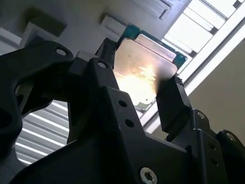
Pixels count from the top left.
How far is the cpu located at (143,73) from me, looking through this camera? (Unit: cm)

The cpu located at (143,73) sits about 14.2 cm away.

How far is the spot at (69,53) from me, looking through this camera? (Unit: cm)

The spot at (69,53) sits about 11.1 cm away.

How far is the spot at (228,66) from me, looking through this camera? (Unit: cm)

The spot at (228,66) sits about 123.1 cm away.

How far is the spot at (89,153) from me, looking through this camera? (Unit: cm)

The spot at (89,153) sits about 7.2 cm away.

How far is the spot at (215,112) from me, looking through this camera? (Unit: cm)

The spot at (215,112) sits about 143.2 cm away.

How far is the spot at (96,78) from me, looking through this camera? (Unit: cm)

The spot at (96,78) sits about 9.7 cm away.

